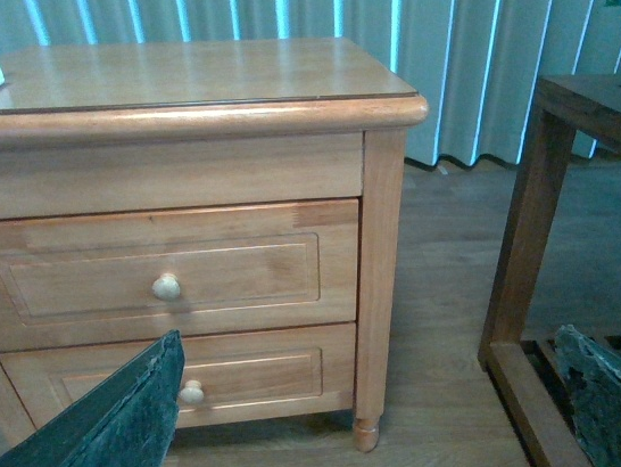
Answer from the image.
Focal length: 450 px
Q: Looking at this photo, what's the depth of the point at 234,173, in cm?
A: 39.3 cm
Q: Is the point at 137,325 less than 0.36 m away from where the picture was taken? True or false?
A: false
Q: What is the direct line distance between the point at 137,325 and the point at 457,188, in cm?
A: 109.6 cm
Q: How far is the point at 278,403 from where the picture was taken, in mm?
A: 552 mm
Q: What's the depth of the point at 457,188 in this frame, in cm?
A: 134.1 cm
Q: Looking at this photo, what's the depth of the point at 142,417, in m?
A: 0.082 m
